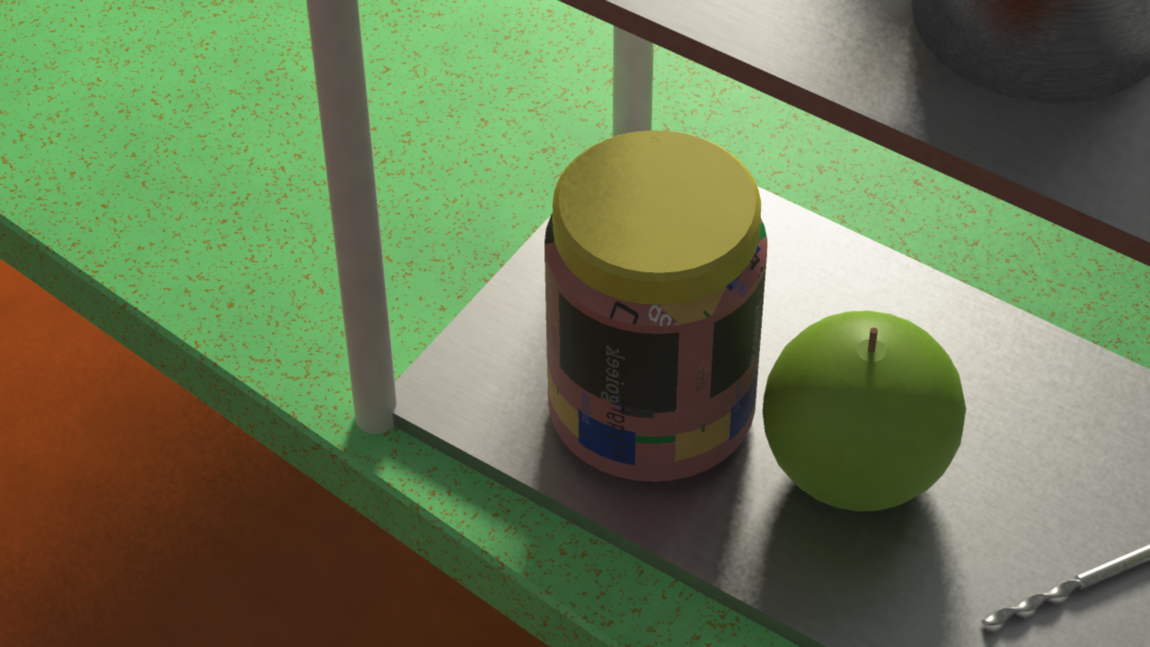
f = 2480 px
[request] Figure out whether the spot at (125, 363) or the jar located at (654, 305) is nearer the camera.
1. the spot at (125, 363)
2. the jar located at (654, 305)
[reply] 2. the jar located at (654, 305)
[request] Given the spot at (714, 79) and the spot at (959, 439), return the one closer to the camera.
1. the spot at (959, 439)
2. the spot at (714, 79)
[reply] 1. the spot at (959, 439)
[request] So how far away from us is the spot at (464, 378) in this picture?
1. 31.9 centimetres
2. 89.7 centimetres
3. 150.4 centimetres
4. 53.5 centimetres
[reply] 2. 89.7 centimetres
[request] Find out if the spot at (630, 456) is farther than 42 centimetres from the camera
1. Yes
2. No
[reply] 1. Yes
[request] what is distance of the spot at (1009, 619) to the camera
1. 82.8 centimetres
2. 150.2 centimetres
[reply] 1. 82.8 centimetres
[request] From this vantage point, how far off is the spot at (540, 242)?
1. 836.0 centimetres
2. 194.9 centimetres
3. 94.1 centimetres
4. 403.7 centimetres
[reply] 3. 94.1 centimetres
